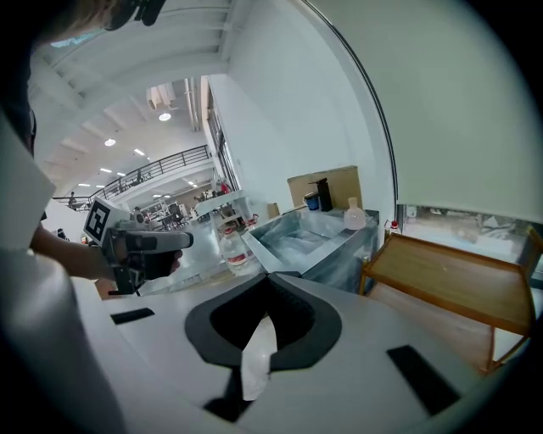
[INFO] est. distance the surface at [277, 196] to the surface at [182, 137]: 637 cm
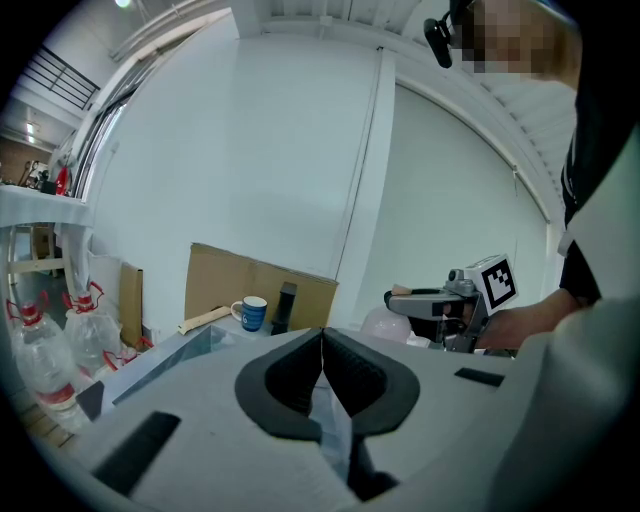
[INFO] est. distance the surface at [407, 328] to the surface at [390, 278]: 65 cm
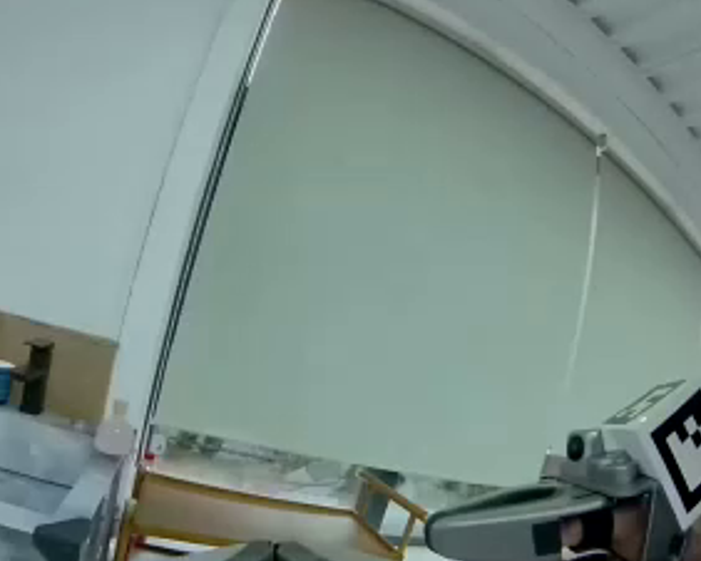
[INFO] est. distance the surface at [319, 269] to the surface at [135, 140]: 69 cm
